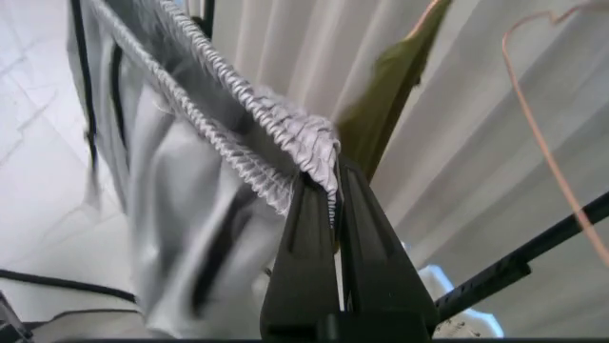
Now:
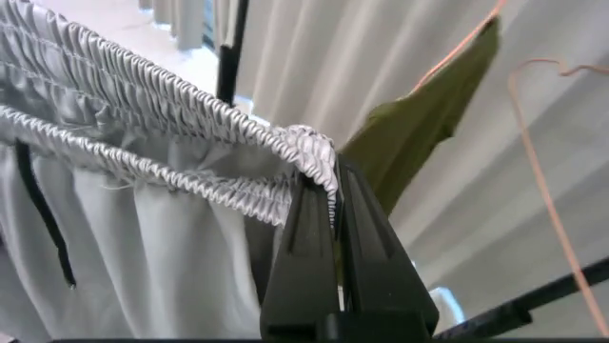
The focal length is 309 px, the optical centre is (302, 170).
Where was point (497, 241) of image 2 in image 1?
[484, 213]
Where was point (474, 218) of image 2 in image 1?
[460, 192]
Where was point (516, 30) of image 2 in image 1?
out of view
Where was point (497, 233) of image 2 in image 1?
[483, 205]
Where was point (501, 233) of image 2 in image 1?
[488, 204]
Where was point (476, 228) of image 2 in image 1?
[462, 201]
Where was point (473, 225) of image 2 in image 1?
[460, 199]
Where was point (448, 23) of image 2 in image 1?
out of view
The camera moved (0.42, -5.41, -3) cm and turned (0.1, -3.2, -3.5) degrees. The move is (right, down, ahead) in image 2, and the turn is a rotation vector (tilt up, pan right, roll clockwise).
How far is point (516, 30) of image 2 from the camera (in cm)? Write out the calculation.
Match in image 1: out of view, so can't triangulate
Depth by eye ≈ 78.5 cm
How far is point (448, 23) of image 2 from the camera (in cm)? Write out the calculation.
Match in image 1: out of view, so can't triangulate
Depth by eye ≈ 89.0 cm
